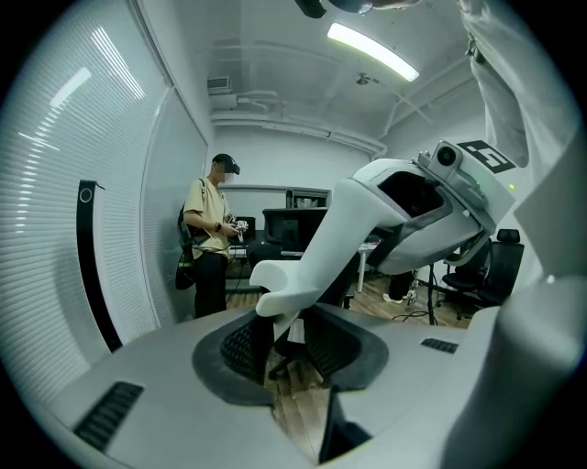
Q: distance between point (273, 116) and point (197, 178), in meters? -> 1.56
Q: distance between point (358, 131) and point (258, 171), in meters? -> 2.49
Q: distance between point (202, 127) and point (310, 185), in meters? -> 2.01
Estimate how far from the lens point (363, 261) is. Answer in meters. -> 2.08
